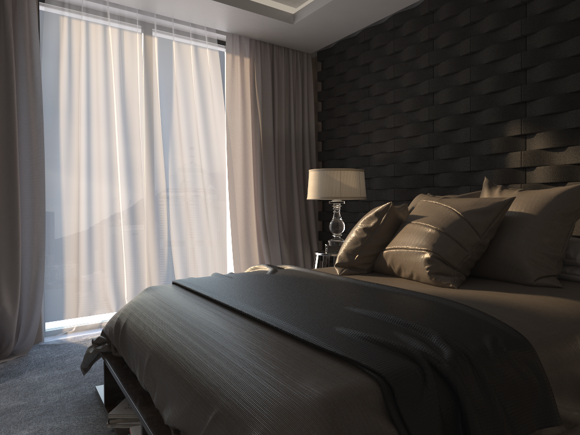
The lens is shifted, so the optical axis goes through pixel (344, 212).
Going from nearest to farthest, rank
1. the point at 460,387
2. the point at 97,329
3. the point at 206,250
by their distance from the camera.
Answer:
the point at 460,387
the point at 97,329
the point at 206,250

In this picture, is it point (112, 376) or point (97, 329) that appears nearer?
point (112, 376)

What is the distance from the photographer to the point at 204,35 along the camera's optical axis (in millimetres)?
4292

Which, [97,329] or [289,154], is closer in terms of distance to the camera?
[97,329]

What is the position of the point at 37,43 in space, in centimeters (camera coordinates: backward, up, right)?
(-342, 116, -211)

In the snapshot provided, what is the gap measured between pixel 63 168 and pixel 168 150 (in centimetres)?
82

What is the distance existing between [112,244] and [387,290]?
2.67 meters

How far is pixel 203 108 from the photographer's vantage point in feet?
14.2

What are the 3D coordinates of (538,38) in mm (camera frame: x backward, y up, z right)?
(-2934, 1026, 1144)

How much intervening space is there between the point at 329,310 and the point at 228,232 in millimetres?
3001

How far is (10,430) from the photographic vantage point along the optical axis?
2.18 meters

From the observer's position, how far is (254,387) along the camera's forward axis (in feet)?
4.10

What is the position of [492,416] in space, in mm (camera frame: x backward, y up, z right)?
(-1285, -526, 380)

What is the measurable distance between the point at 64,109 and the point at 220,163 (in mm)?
1273

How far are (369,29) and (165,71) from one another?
174 centimetres

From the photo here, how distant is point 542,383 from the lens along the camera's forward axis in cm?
142

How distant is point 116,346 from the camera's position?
223cm

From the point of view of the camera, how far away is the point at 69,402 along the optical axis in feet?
8.14

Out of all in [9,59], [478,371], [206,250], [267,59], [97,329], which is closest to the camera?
[478,371]

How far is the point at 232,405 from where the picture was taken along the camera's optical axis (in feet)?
4.08

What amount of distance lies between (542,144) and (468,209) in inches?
37.5

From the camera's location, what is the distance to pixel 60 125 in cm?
357

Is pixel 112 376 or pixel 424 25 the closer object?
pixel 112 376
